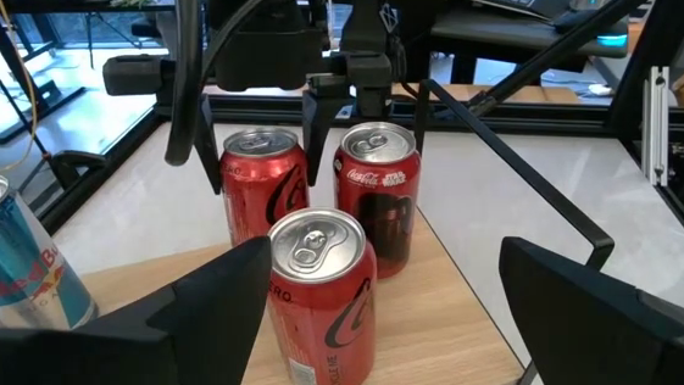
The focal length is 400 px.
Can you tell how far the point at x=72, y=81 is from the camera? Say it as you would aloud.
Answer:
Three hundred two centimetres
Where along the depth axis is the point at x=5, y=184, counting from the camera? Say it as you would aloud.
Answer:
Twenty-four centimetres
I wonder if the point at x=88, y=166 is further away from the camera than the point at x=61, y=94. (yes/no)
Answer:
No
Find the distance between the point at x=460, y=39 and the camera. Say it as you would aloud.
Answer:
Eighty centimetres
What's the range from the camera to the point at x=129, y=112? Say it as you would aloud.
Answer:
Two hundred sixty-three centimetres
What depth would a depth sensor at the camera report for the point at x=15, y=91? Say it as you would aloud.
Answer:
Two hundred fifty-nine centimetres
